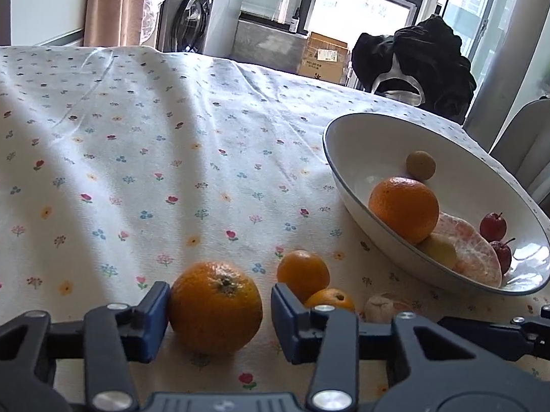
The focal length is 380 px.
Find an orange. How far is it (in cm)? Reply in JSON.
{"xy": [214, 306], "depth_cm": 13.1}
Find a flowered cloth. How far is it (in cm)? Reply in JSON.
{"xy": [60, 181], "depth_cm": 20.0}
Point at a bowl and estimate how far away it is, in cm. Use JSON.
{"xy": [367, 147], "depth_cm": 29.0}
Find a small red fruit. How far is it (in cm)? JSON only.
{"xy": [493, 224], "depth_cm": 24.3}
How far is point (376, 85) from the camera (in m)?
1.12
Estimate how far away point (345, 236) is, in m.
0.23
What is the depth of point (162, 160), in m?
0.26
